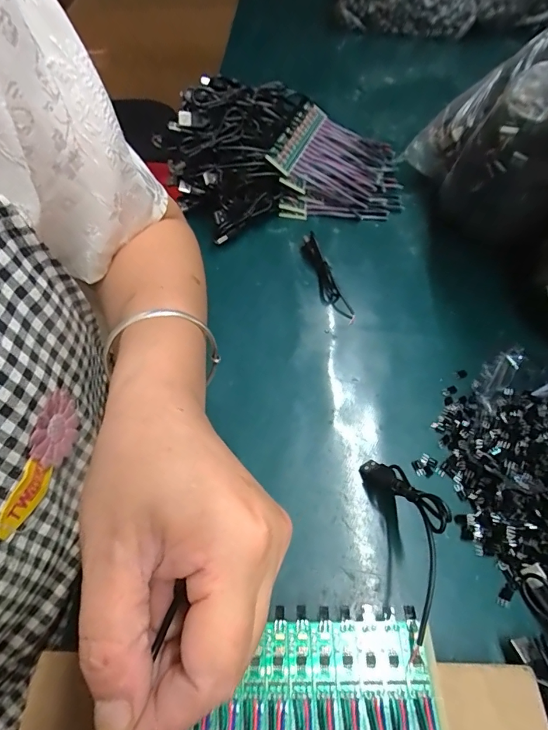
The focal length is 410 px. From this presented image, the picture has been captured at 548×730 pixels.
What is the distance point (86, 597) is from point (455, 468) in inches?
10.54

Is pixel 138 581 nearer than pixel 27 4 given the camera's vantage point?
Yes

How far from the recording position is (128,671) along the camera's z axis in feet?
0.411

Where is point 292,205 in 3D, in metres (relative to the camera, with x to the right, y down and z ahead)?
(0.023, -0.190, 0.490)

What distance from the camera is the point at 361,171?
531mm

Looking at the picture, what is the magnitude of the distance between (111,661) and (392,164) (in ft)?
1.971

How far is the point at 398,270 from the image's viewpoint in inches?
17.87

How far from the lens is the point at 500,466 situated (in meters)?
0.296

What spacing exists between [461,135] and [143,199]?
404 millimetres

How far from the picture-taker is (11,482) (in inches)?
7.53

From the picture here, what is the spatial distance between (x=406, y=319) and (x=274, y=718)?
1.089ft

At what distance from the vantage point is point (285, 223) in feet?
1.593

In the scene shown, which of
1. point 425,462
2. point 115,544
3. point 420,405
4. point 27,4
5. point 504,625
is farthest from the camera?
point 420,405

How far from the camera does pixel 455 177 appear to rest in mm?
437

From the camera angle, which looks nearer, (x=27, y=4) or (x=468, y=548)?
(x=27, y=4)

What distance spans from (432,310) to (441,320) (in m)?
0.016

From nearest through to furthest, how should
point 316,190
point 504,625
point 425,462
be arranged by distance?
point 504,625
point 425,462
point 316,190

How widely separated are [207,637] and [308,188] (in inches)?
18.50

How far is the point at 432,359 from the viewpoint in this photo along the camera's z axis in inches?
14.86

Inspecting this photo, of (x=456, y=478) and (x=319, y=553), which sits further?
(x=456, y=478)

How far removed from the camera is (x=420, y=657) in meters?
0.213

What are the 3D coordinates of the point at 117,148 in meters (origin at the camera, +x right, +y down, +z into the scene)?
(-0.095, -0.132, 0.249)

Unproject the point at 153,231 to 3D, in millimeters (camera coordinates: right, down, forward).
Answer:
(-88, -98, 300)
